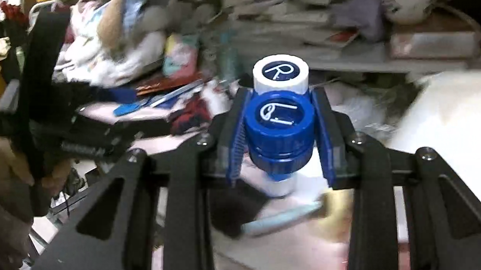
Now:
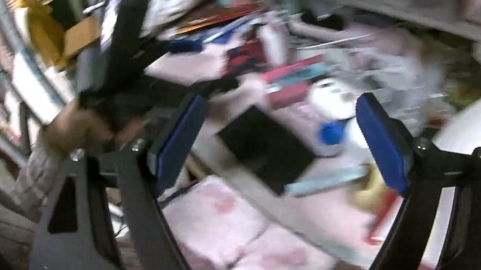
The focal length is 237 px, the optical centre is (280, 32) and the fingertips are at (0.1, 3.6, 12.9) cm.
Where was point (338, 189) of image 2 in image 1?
[298, 225]
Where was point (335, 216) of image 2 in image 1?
[301, 251]
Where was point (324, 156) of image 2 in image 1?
[278, 197]
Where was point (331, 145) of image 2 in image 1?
[282, 182]
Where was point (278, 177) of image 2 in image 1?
[232, 221]
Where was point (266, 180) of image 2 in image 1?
[219, 226]
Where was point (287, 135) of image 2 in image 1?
[236, 182]
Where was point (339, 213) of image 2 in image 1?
[304, 247]
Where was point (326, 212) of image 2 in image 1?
[289, 248]
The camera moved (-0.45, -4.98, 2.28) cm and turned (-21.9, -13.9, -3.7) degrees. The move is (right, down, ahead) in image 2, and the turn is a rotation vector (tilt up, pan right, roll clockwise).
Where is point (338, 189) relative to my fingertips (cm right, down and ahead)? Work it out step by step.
In image 1: (298, 225)
Lens distortion: too large to triangulate
Depth by eye ≈ 20.2 cm
Right of the camera ≈ 6.1 cm
Down from the camera ≈ 16.5 cm
Offset = (right, down, depth) - fingertips = (6.1, 16.5, 20.2) - (0.1, 3.6, 12.9) = (6.0, 12.9, 7.3) cm
Would closing now pinch that exact spot? no
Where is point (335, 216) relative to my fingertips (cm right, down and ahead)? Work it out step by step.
In image 1: (301, 251)
Lens distortion: too large to triangulate
Depth by eye ≈ 17.8 cm
Right of the camera ≈ 5.5 cm
Down from the camera ≈ 18.5 cm
Offset = (right, down, depth) - fingertips = (5.5, 18.5, 17.8) - (0.1, 3.6, 12.9) = (5.4, 14.9, 4.9) cm
Would closing now pinch that exact spot? no
